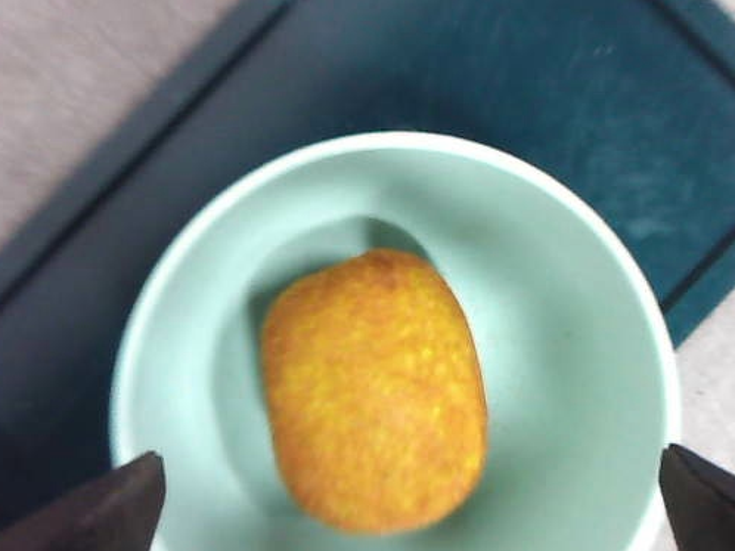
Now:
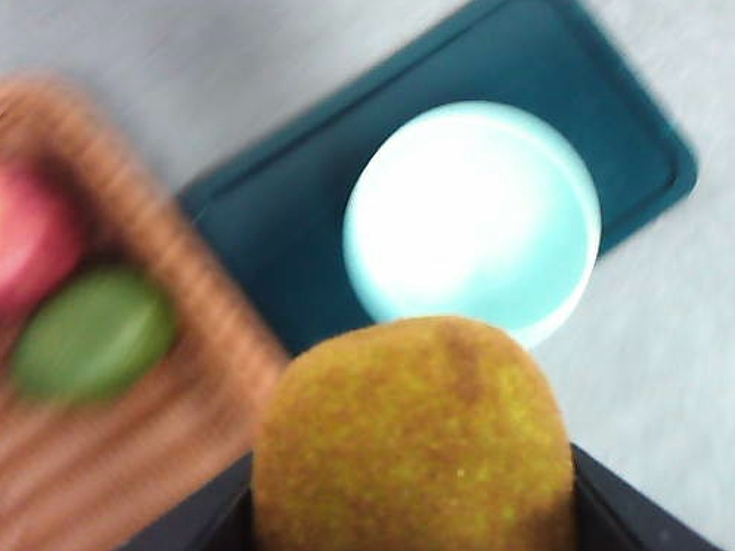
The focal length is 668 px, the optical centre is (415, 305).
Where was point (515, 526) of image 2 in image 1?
moved
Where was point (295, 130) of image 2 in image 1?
[51, 229]
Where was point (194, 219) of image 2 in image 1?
out of view
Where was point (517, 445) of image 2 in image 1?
moved
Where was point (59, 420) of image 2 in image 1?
out of view
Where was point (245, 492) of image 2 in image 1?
on the gripper
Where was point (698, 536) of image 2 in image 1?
on the gripper
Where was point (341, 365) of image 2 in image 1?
moved
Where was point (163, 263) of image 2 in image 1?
out of view
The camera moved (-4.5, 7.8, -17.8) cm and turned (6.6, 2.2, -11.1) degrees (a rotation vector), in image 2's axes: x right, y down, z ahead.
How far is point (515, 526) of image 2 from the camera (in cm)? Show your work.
Same point in image 1: it moved, so can't triangulate
Estimated depth ≈ 9.3 cm
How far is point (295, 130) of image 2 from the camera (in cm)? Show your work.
Same point in image 1: (51, 229)
Lens distortion: small
Without the rotation = (51, 229) rotated by (-6.6, -2.2, 11.1) degrees = (36, 233)
Shift in x = 36 − 295 = -259 px
Pixels from centre = 36 − 415 = -379 px
Depth = (focal length × move right − pixels from centre × move ahead) ÷ shift = (668 × (-4.5) − (-379) × (-17.8)) ÷ (-259) = (-3006 − 6746.2) ÷ (-259) = -9752.2 ÷ (-259) = 37.7 cm
